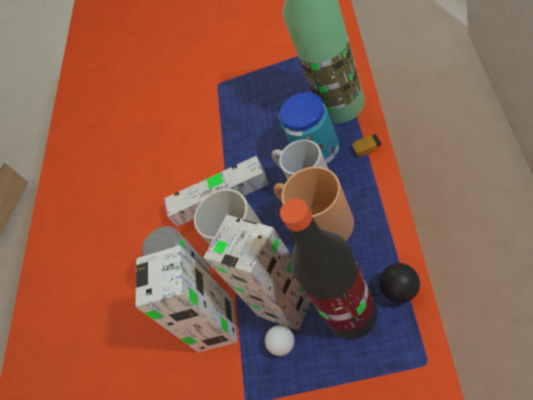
The ball at pixel <400, 282> appears at a camera distance of thirty inches.
The mug at pixel <320, 197> appears at a camera distance of thirty-six inches.
Between the point at <62, 25> and the box at pixel <185, 299>, the one closer to the camera is the box at pixel <185, 299>.
The point at <276, 172> sits thirty-nine inches from the camera.
The camera's distance to the bottle at pixel <329, 274> comes out to twenty-five inches.
The point at <260, 367> has a depth from the camera of thirty-two inches.
A straight line from the bottle at pixel <329, 274> to the box at pixel <185, 299> would be eight inches long.
In camera coordinates, the point at <502, 271> has a depth of fifty-four inches.
